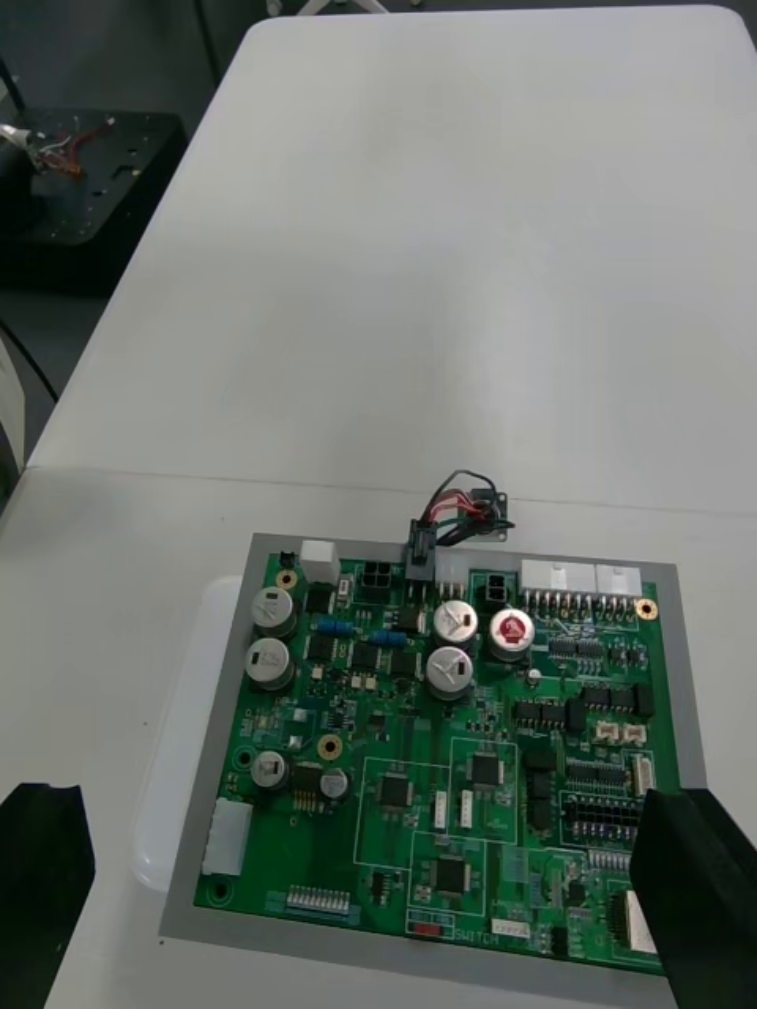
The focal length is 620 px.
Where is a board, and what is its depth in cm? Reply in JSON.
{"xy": [508, 811], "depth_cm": 23.2}
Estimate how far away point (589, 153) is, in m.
0.716
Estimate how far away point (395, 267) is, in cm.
62.6
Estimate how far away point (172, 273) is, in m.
0.646
